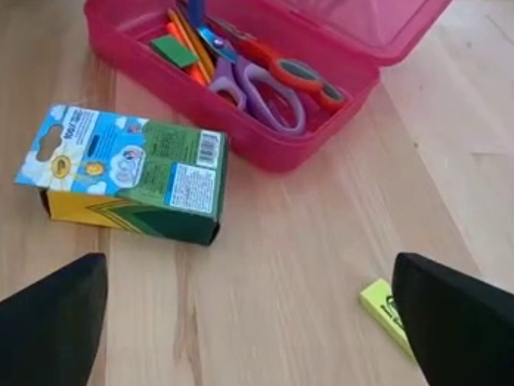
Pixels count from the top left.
If the robot picked up the pink case at (x=343, y=15), which way would it have to carry it in the image to reach the yellow eraser at (x=375, y=298), down or up?
A) down B) up
A)
Which horizontal direction in the frame should the gripper slide to get away from the yellow eraser at (x=375, y=298)?
A) left B) right
A)
gripper close to the pink case at (x=343, y=15): should it move right or left to back off?
A) left B) right
A)
